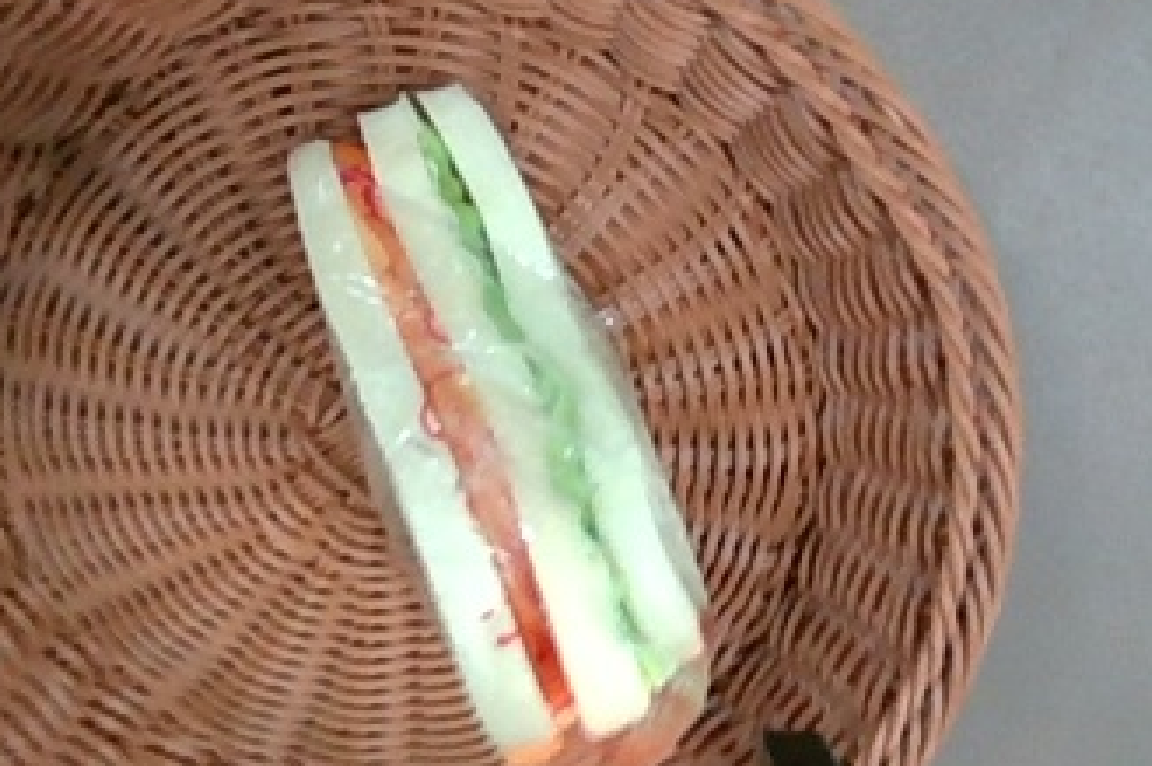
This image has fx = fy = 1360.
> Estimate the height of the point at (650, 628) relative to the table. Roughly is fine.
approximately 12 cm
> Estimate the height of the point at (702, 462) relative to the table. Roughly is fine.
approximately 2 cm
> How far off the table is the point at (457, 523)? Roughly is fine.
approximately 11 cm
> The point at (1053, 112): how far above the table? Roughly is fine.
approximately 0 cm
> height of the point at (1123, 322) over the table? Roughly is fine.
approximately 0 cm
